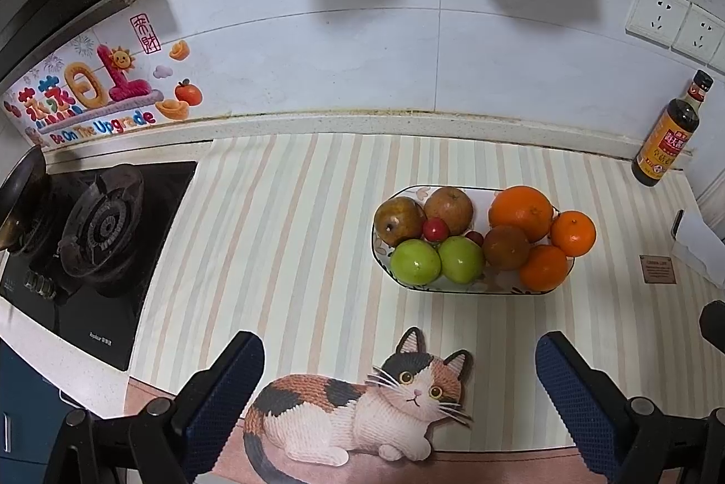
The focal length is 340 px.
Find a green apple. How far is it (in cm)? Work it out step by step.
Position in the image: (415, 262)
Edges: (390, 262), (441, 262)
Size in pixels = 441 − 390 = 51 px
Actual size ≈ 5.9 cm
Depth = focal length × actual size / size in pixels = 340 × 5.9 / 51 = 39.3 cm
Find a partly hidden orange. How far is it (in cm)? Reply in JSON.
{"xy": [573, 232], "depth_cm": 38.0}
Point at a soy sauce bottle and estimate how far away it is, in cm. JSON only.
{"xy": [678, 122], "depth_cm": 37.8}
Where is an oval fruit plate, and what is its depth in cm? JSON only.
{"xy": [493, 283], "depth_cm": 41.5}
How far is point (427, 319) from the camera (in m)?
0.409
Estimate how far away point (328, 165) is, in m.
0.533
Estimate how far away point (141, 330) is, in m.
0.398
